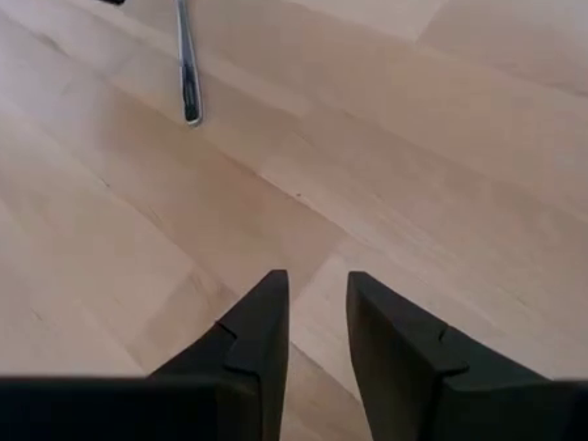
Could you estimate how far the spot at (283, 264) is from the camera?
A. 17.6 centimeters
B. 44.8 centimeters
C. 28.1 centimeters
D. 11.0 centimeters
A
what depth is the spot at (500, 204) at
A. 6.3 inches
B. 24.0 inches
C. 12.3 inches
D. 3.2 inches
A
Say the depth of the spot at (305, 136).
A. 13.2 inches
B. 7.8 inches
B
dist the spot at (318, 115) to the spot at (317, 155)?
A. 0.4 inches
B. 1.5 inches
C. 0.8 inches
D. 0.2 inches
C
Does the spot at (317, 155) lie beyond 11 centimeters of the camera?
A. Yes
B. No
A
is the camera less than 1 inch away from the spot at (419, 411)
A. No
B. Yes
A
